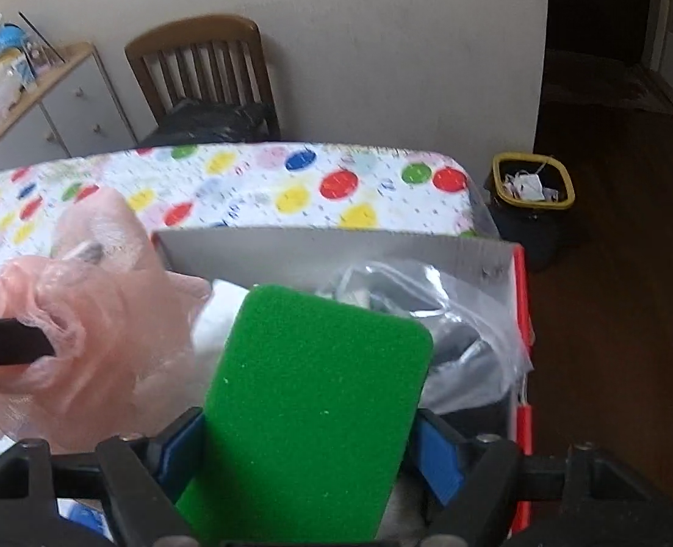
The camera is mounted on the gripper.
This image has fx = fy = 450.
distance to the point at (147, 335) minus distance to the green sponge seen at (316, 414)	0.051 meters
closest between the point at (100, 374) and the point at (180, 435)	the point at (180, 435)
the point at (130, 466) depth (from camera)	0.076 meters
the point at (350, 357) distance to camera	0.132 meters
